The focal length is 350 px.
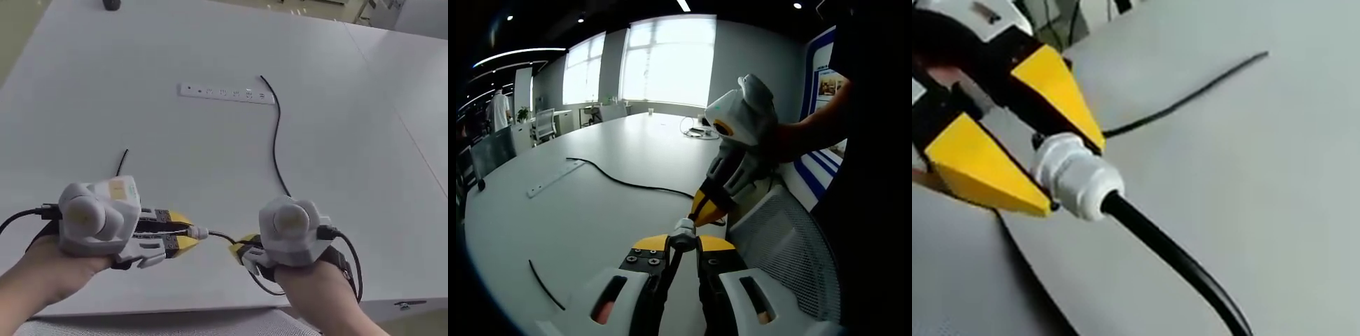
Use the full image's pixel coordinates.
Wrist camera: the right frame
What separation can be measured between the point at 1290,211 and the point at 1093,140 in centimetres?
18.6

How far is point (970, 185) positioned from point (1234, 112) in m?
0.284

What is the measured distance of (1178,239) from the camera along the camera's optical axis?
272 mm

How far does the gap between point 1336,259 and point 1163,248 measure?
16.9 cm

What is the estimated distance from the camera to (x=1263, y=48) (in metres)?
0.399

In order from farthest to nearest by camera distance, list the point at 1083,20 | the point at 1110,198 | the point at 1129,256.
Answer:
the point at 1083,20 → the point at 1129,256 → the point at 1110,198

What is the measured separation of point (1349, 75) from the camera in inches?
12.67

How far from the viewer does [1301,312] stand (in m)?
0.198

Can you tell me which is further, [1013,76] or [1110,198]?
[1013,76]

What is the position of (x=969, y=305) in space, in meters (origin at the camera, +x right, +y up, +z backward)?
(-0.150, -0.110, -0.257)

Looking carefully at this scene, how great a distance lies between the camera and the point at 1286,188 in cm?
26.4

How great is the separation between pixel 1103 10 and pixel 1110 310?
1925 millimetres

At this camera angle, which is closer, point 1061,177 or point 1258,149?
point 1061,177

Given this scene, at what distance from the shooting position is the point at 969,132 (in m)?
0.117

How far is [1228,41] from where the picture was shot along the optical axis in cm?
43.3

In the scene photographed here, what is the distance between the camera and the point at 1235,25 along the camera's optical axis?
459mm

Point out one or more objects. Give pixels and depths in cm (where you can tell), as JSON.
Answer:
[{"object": "cable", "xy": [1178, 252]}, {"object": "gland", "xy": [1075, 178], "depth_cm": 10.9}]

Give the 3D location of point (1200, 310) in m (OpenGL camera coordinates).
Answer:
(0.042, -0.100, -0.228)
